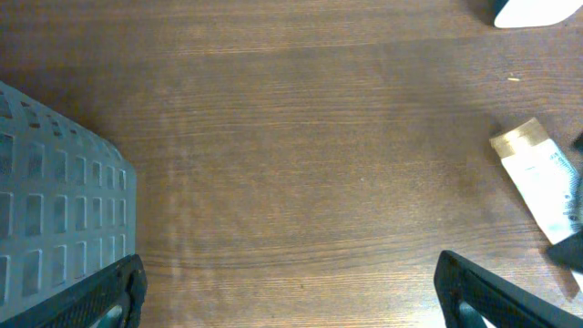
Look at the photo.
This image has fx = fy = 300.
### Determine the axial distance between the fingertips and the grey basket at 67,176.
12.3 centimeters

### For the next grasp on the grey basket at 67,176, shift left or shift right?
left

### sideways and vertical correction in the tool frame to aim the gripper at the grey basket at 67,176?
16.9 centimeters to the left, then 3.3 centimeters down

